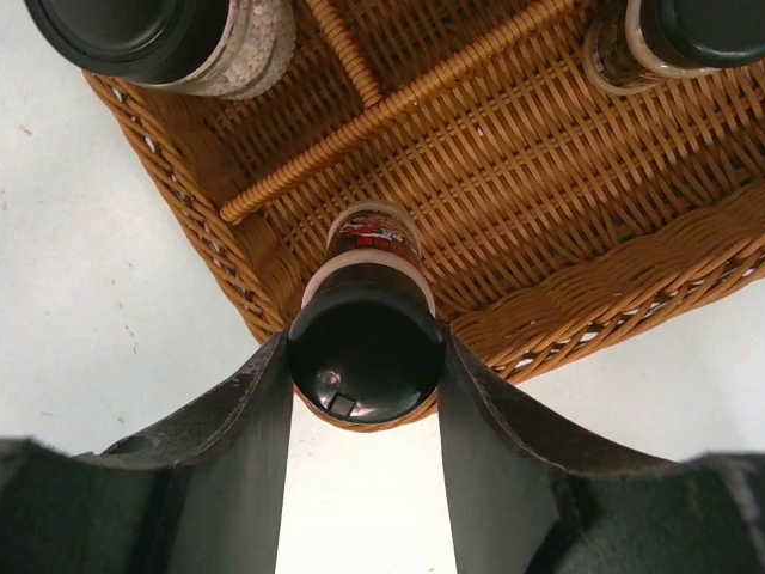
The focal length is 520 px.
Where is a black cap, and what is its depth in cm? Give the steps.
Position in the image: (138, 41)
Edges: (49, 42), (218, 42)
Size in the image = 218 - 49 = 169 px
Actual size: about 5.4 cm
Distance from the camera = focal length * actual size / size in the image = 520 * 5.4 / 169 = 16.6 cm
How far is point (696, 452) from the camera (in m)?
0.287
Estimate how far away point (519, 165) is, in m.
0.253
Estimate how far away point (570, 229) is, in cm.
25.7
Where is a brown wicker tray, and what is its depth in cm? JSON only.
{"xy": [605, 208], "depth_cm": 25.2}
